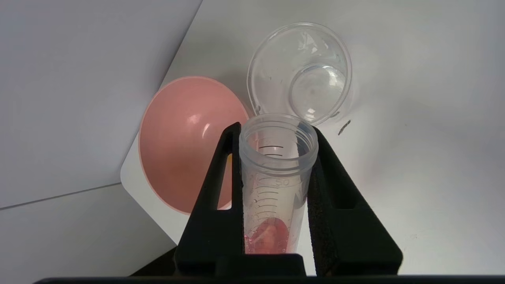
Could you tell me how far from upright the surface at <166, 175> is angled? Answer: Approximately 18 degrees.
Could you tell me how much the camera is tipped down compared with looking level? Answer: Approximately 67 degrees.
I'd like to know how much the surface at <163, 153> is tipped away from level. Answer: Approximately 69 degrees.
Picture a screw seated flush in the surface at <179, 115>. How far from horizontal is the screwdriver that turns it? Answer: Approximately 39 degrees.
